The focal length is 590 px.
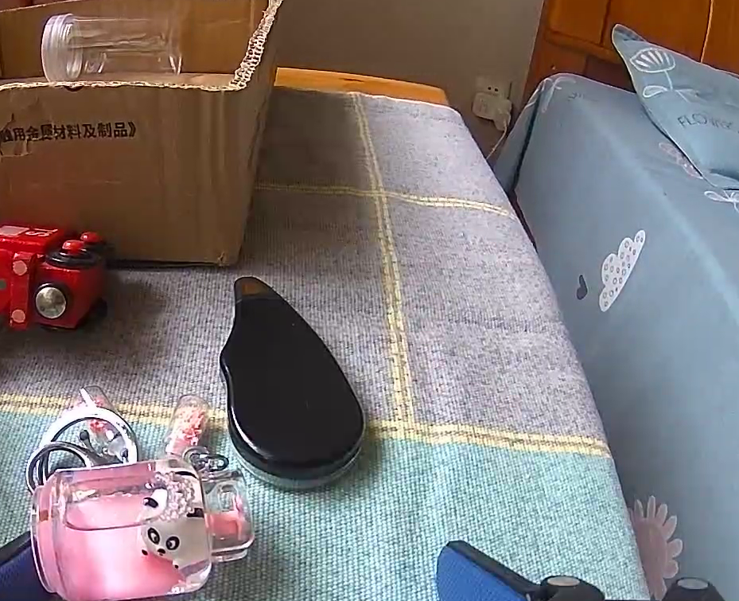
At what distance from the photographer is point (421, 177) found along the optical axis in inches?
13.22

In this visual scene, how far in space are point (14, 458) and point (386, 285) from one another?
6.16 inches

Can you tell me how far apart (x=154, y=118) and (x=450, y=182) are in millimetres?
189

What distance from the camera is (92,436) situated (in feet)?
0.511

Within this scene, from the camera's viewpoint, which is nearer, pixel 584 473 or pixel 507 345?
pixel 584 473

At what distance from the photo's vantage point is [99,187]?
199 millimetres

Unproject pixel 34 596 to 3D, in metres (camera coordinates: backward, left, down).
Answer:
(-0.099, 0.070, 0.062)

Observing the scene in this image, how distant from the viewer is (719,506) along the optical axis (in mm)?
490

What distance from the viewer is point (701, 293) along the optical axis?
23.68 inches

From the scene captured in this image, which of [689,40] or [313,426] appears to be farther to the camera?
[689,40]

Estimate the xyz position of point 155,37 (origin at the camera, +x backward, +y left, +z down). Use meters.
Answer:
(-0.381, 0.142, -0.197)

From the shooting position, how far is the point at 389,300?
0.780 feet

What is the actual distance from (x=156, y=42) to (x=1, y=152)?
24.0 centimetres

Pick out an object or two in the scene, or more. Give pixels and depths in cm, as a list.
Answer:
- pink keychain case (129,537): 11.4 cm
- black oval case (292,386): 17.6 cm

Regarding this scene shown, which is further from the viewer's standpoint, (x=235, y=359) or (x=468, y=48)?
(x=468, y=48)

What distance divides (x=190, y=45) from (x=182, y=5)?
0.032 meters

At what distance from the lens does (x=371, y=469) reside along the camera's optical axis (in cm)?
17.2

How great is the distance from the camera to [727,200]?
2.580 ft
